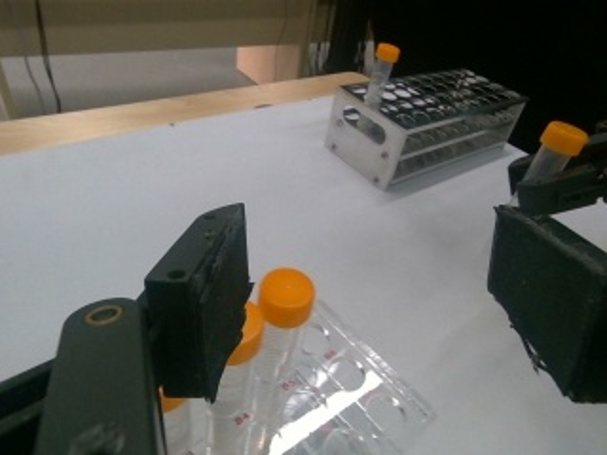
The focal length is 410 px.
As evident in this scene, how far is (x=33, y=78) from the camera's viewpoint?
1.39 meters

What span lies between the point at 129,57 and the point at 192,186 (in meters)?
2.25

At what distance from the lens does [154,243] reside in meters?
0.33

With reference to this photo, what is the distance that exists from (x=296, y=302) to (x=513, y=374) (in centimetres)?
21.5

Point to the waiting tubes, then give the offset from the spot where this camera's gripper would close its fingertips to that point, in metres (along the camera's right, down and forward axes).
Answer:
(283, 313), offset (-0.023, 0.029, 0.036)

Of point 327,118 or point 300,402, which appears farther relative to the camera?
point 327,118

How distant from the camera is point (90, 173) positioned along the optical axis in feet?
1.25

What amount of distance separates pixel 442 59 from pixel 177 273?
4.598 ft

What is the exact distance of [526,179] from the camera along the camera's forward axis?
0.23 metres

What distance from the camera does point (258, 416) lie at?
169 millimetres

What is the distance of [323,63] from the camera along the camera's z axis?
174.2 cm

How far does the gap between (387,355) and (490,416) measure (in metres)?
0.07

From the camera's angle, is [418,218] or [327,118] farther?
[327,118]

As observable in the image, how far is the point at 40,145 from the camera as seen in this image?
43.6 cm

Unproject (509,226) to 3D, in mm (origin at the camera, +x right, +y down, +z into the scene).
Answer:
(50, 0, 96)

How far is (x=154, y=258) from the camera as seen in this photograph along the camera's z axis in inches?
12.48

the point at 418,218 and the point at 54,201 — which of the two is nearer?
the point at 54,201

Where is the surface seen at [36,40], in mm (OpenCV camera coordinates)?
(-815, -574, 1304)
